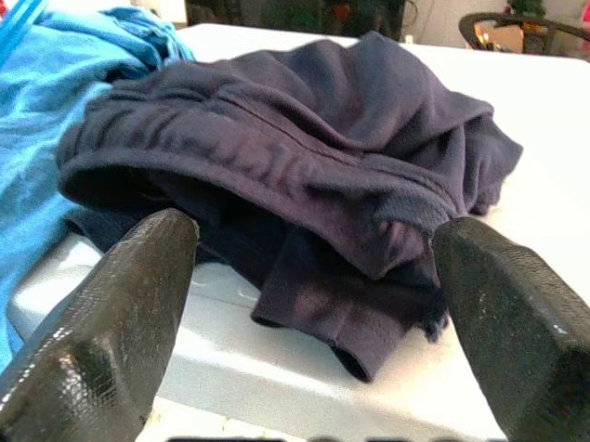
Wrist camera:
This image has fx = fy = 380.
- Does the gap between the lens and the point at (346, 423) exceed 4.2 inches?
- Yes.
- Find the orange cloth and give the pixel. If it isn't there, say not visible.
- not visible
